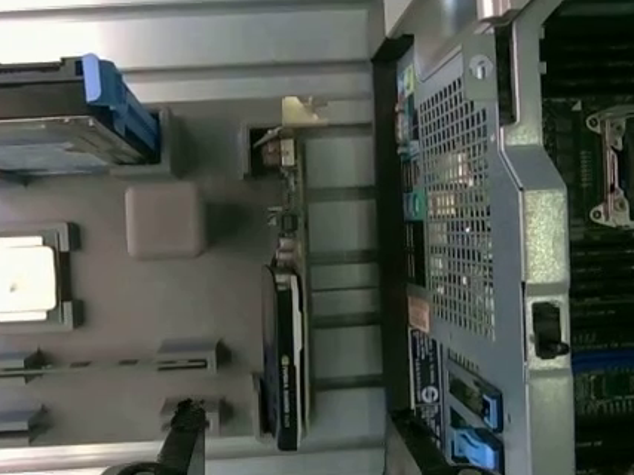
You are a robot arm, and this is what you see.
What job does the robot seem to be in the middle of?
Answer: It seems to be putting computer parts from a tray into an open computer, or taking them out.
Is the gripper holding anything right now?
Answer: Nothing, it looks empty
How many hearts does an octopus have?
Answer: An octopus has three hearts.
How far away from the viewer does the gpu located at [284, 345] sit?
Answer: Around 28.6 cm
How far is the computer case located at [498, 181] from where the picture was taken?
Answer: Around 22.5 cm
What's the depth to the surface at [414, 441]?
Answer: Around 13.0 cm
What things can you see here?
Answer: There is an open metal computer chassis, a grey tray with slots, an upright graphics card, a drive with a blue latch, and a square chip-like part.
